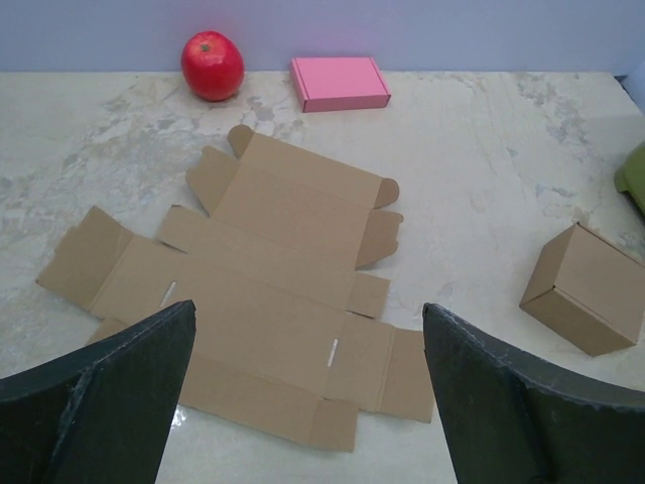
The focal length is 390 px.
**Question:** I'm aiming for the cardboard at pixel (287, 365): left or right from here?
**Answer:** Left

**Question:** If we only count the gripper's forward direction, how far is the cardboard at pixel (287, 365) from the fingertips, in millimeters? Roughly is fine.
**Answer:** 87 mm

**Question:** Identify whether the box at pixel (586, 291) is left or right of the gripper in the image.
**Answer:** Right

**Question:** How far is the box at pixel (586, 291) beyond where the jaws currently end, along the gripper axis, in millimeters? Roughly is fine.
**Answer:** 161 mm

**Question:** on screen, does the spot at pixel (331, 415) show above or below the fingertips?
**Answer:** Below

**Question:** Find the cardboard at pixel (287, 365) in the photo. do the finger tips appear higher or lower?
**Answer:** Higher

